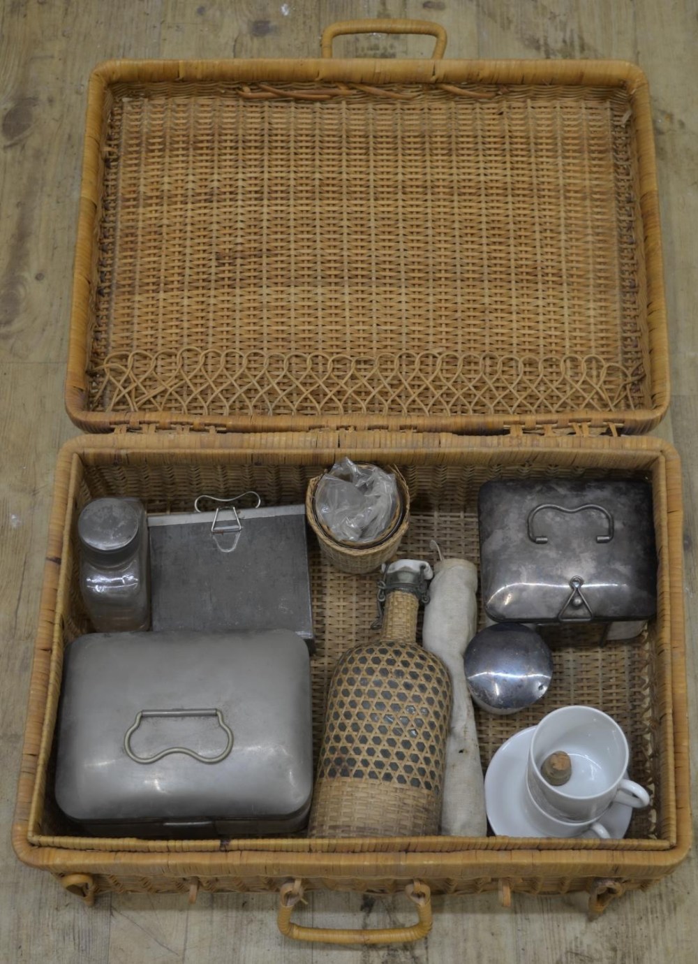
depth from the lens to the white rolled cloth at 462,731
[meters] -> 1.4 metres.
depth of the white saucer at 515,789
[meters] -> 1.3 metres.
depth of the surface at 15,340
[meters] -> 1.6 metres.
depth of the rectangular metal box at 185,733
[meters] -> 1.3 metres.
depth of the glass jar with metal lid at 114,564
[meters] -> 1.3 metres.
